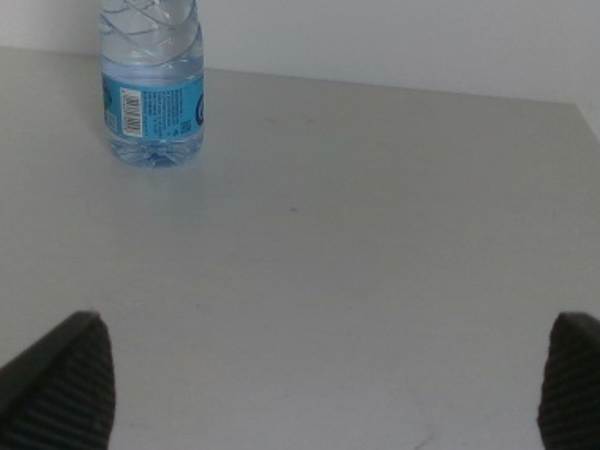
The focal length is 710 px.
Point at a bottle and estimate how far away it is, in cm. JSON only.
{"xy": [149, 26], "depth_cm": 44.8}
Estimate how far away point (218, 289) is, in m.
0.383
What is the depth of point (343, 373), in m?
0.335
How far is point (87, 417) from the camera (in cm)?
10.6
